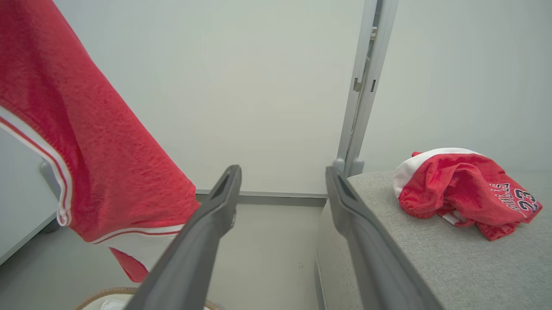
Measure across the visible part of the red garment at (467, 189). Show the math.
True size ≈ 11.3 cm
Opposite edges: (456, 225), (479, 153)
Apparent size = sqrt((479 - 456)^2 + (225 - 153)^2) = 76 px
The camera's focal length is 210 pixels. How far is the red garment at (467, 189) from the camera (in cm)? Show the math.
Depth = focal length * true size / apparent size = 210 * 11.3 / 76 = 31.2 cm
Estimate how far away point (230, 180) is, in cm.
9.8
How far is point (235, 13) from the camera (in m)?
0.545
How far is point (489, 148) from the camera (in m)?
0.703
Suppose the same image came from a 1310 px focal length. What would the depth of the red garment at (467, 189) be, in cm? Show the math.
Depth = focal length * true size / apparent size = 1310 * 11.3 / 76 = 194.8 cm
